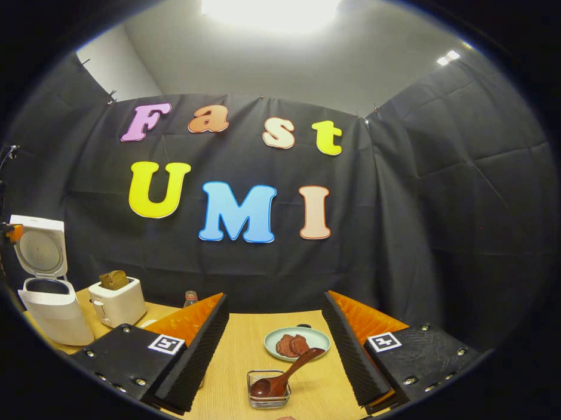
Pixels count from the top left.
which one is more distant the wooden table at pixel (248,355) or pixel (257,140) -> Pixel (257,140)
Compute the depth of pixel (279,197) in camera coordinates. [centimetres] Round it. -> 94 cm
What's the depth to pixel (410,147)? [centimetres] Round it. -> 81 cm
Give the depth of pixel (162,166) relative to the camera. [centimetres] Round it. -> 82 cm
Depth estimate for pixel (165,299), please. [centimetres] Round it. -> 71 cm
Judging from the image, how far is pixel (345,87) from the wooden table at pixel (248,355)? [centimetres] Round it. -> 271 cm
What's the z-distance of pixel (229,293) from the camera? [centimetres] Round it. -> 79 cm
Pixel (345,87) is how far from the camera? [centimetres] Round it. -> 177 cm
